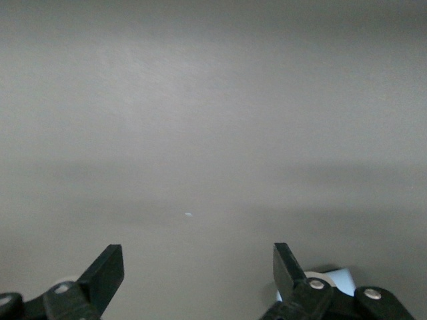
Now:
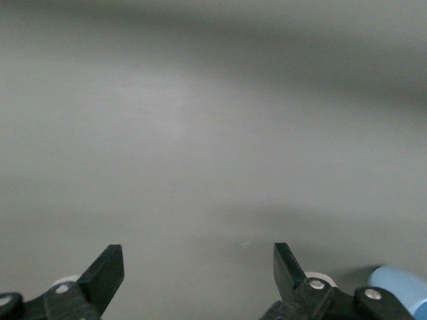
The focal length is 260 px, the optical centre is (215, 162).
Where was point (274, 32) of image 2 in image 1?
out of view
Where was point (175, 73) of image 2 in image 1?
[88, 43]
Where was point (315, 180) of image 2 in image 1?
[251, 140]
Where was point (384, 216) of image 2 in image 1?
[336, 172]
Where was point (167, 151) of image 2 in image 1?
[96, 128]
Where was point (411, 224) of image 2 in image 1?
[370, 179]
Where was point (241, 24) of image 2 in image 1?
out of view
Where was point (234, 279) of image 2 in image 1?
[182, 250]
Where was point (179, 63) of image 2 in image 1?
[91, 31]
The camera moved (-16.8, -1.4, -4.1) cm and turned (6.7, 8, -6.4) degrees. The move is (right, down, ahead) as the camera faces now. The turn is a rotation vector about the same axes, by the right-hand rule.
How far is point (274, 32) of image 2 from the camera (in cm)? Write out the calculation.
Match in image 1: out of view, so can't triangulate
Depth ≈ 42.7 cm
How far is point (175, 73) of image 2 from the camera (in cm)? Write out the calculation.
Match in image 1: (88, 43)
Lens distortion: small
Without the rotation = (88, 43) rotated by (-6.7, -8, 6.4) degrees = (61, 55)
Parallax in x = 61 − 175 = -114 px
Pixels from centre = 61 − 215 = -154 px
Depth = (focal length × move right − pixels from centre × move ahead) ÷ parallax = (260 × (-16.8) − (-154) × (-4.1)) ÷ (-114) = (-4368 − 631.4) ÷ (-114) = -4999.4 ÷ (-114) = 43.9 cm
